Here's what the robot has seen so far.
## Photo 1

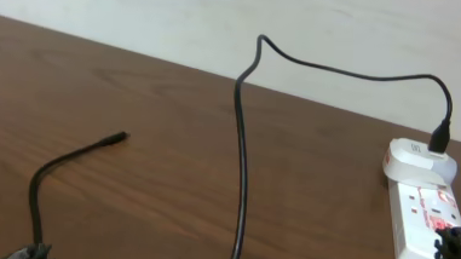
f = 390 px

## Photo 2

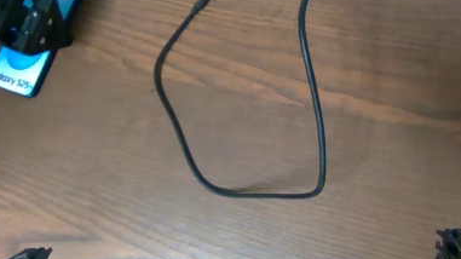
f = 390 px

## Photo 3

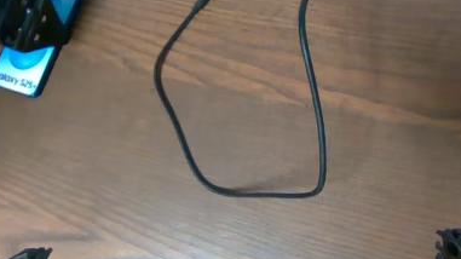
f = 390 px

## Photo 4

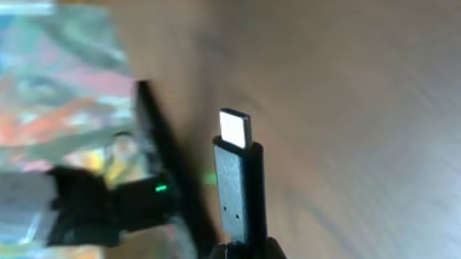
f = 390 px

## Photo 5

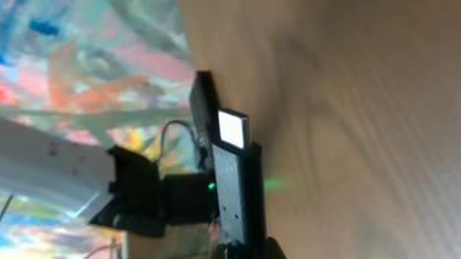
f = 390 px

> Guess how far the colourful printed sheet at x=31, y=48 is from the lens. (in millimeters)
~931mm.
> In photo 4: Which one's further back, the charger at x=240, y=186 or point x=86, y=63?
Point x=86, y=63.
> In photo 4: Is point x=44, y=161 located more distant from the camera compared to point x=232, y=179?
Yes.
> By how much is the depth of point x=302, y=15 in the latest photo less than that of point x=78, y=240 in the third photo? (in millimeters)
59mm.
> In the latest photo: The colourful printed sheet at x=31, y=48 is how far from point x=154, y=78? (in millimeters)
~306mm.
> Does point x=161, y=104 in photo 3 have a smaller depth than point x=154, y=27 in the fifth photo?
Yes.
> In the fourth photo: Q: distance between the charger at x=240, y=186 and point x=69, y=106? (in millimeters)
~1071mm.
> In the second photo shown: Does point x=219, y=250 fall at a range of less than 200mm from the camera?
No.
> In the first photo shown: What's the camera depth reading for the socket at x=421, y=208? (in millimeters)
~379mm.
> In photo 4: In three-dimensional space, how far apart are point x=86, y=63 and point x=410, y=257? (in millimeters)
~933mm.
